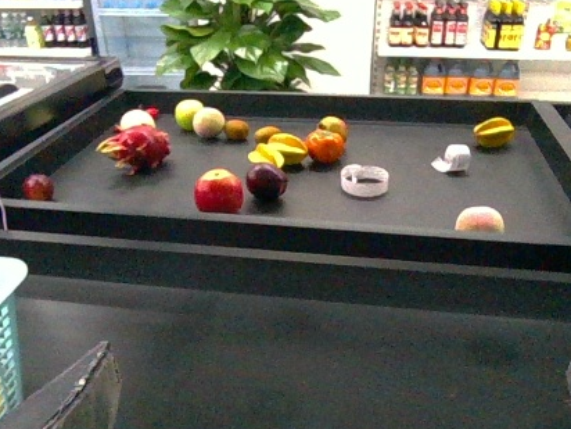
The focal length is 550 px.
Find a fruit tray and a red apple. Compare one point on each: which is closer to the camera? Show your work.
Fruit tray: at (539, 179), depth ≈ 117.5 cm
Red apple: at (216, 190), depth ≈ 105.6 cm
Comparison: 105.6 < 117.5
Closer: red apple
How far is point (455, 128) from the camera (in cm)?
146.2
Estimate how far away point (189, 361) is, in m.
0.72
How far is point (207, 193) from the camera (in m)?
1.06
